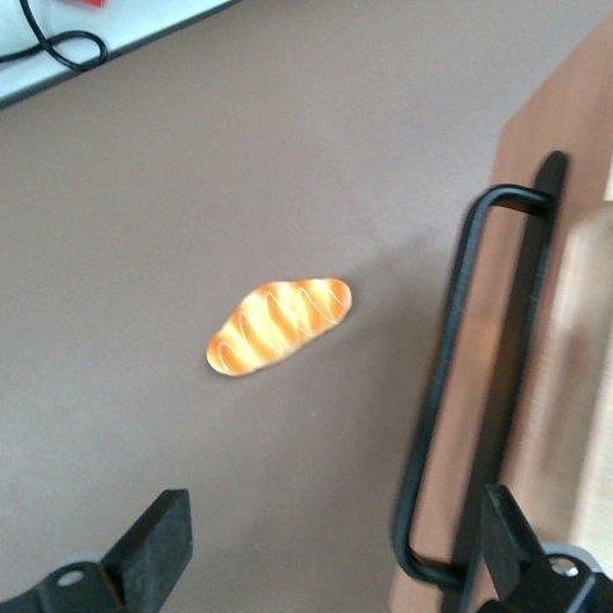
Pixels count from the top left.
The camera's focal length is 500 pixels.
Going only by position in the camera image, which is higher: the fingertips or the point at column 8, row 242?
the point at column 8, row 242
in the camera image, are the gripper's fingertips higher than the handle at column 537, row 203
no
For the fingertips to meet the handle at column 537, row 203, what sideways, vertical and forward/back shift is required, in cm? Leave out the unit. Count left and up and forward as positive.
(-8.3, +9.0, +5.9)
